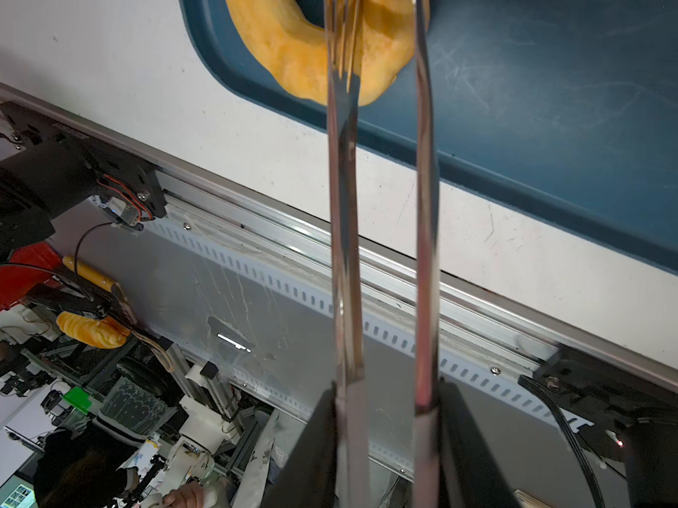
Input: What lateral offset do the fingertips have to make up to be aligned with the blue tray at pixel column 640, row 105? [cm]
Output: Estimate: 11.2 centimetres to the right.
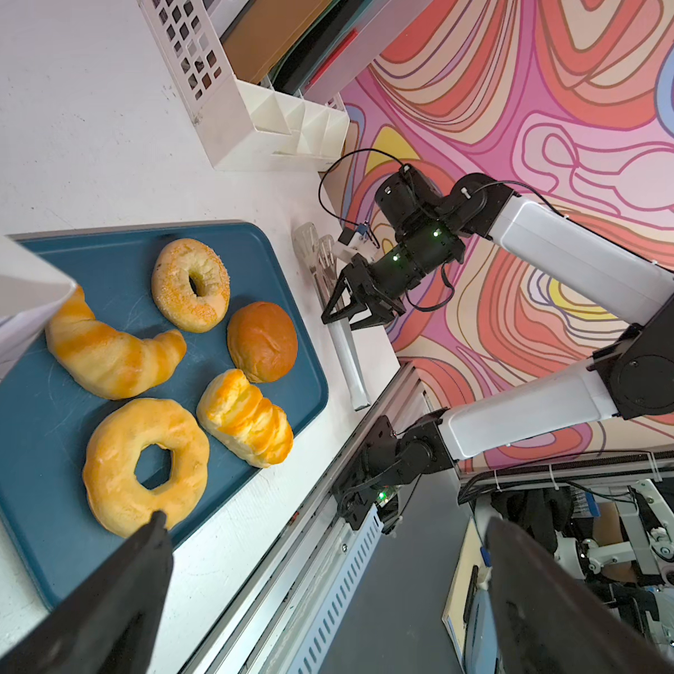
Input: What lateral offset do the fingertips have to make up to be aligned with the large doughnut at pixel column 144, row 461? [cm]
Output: Estimate: 15.7 centimetres to the left.
